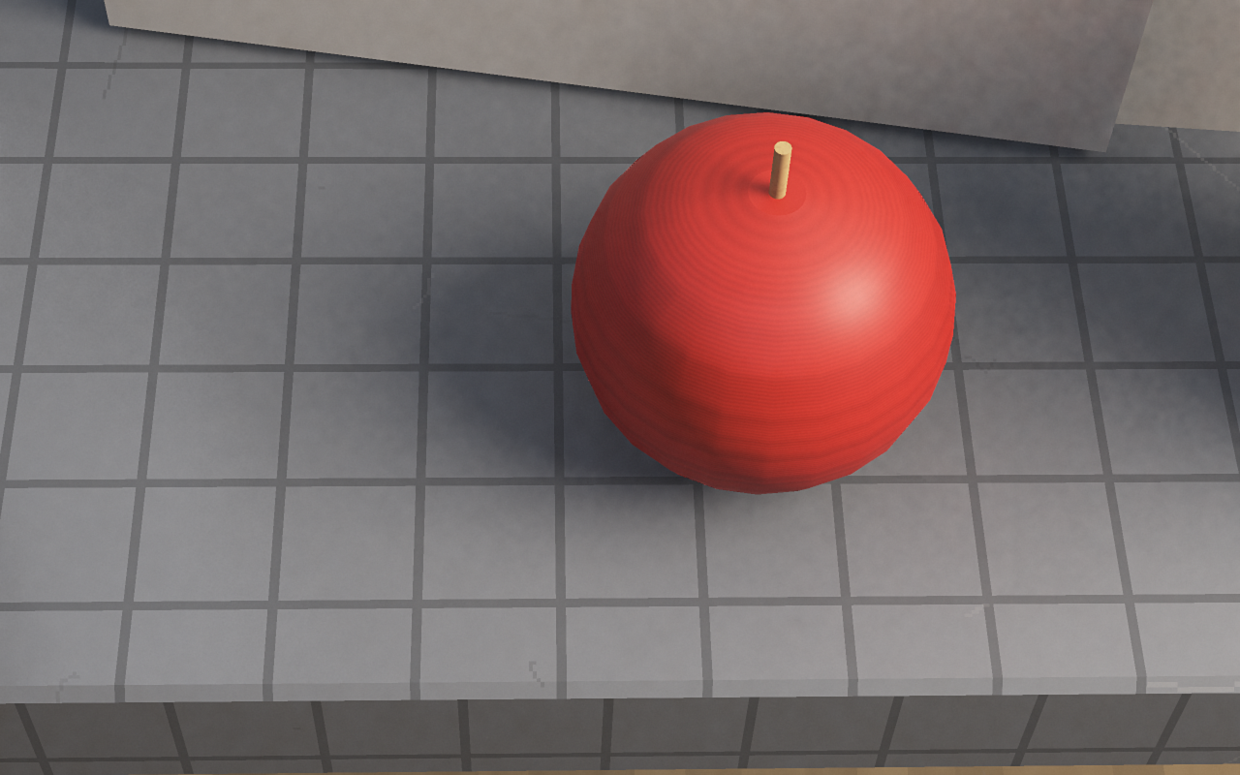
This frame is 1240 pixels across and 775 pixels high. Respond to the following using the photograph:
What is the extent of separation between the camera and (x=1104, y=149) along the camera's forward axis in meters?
0.416

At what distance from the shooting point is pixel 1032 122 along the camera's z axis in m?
0.413

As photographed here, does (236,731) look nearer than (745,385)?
No

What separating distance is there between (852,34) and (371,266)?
0.092 m

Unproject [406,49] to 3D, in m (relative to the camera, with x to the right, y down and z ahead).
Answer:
(-0.039, -0.061, 0.421)

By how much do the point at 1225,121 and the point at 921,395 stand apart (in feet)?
0.349

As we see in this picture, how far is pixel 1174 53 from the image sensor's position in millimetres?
408

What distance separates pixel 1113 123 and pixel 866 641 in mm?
110

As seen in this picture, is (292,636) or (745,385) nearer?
(745,385)

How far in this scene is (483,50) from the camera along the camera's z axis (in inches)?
16.46

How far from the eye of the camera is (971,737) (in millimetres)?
373

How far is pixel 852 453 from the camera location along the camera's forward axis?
0.351m

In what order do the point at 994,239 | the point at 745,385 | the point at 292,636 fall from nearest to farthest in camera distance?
the point at 745,385
the point at 292,636
the point at 994,239

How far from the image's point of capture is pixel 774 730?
0.369 metres

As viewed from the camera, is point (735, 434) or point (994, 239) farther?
point (994, 239)

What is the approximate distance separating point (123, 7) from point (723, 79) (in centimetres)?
11.0

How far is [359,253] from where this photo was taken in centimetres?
40.3

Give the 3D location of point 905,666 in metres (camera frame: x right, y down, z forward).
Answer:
(0.044, 0.043, 0.361)

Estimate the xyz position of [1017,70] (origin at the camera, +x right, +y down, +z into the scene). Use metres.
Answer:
(0.069, -0.055, 0.403)

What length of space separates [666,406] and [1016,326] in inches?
3.23

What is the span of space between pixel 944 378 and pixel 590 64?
0.086 metres

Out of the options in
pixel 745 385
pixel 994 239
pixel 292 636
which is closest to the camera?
pixel 745 385

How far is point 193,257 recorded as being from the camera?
401 mm
